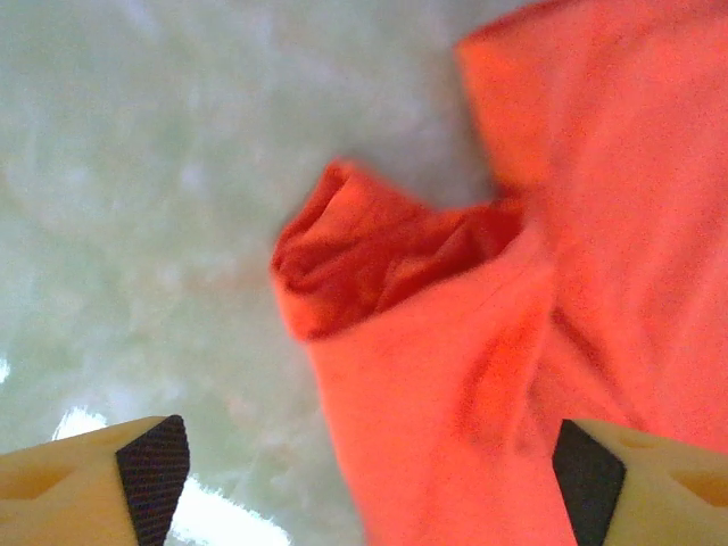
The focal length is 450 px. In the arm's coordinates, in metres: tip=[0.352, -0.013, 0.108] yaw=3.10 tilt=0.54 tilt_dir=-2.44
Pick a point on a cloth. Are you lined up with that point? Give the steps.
Cloth: pixel (458, 330)
Where the gripper would land: (284, 319)
Gap right in the image ~ 0.059 m
Gap up in the image ~ -0.003 m
Image right, in the arm's axes = (cos(yaw), sin(yaw)) = (cos(3.10), sin(3.10)) = (-0.999, 0.042)
Image up, in the arm's axes = (-sin(yaw), cos(yaw)) = (-0.042, -0.999)
Move = gap right * image right + gap up * image up = 0.059 * (-0.999, 0.042) + (-0.003) * (-0.042, -0.999) = (-0.059, 0.005) m
Target = tip + move = (0.352, -0.013) + (-0.059, 0.005) = (0.293, -0.008) m
Distance to move = sqrt((-0.059)**2 + 0.005**2) = 0.059 m
Lined up (within 0.02 m)? 0.059 >= 0.02, so no
